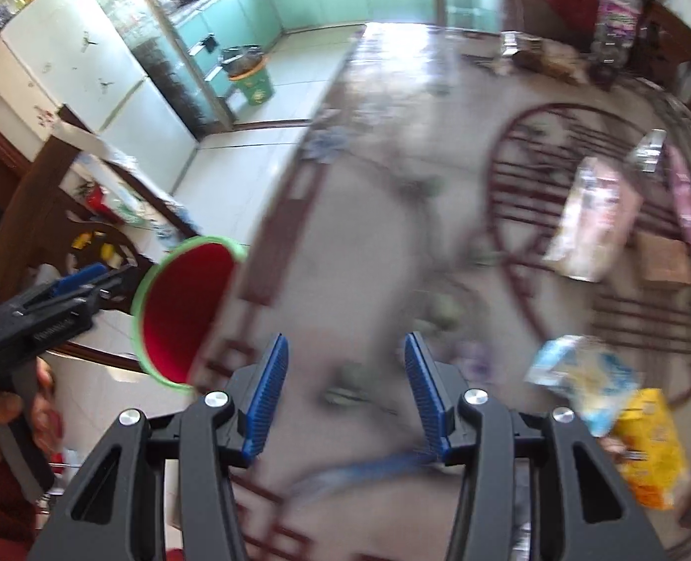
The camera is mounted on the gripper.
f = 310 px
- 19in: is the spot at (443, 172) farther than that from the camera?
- No.
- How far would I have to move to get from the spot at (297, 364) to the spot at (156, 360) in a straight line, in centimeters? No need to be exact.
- 30cm.
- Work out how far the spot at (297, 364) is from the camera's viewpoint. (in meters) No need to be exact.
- 0.26m.
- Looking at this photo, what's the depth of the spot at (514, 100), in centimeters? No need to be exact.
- 32cm.
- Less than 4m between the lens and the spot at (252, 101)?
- Yes.
